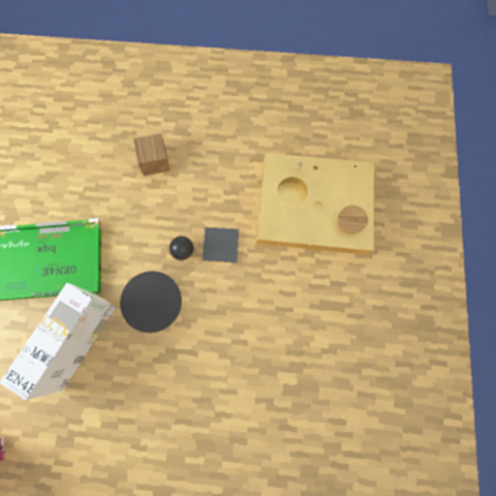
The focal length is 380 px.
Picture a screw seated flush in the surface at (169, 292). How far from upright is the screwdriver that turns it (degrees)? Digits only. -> 0
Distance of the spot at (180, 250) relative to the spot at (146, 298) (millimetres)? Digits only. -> 94
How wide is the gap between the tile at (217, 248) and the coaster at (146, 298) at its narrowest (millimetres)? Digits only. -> 55
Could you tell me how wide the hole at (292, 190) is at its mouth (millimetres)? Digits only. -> 49
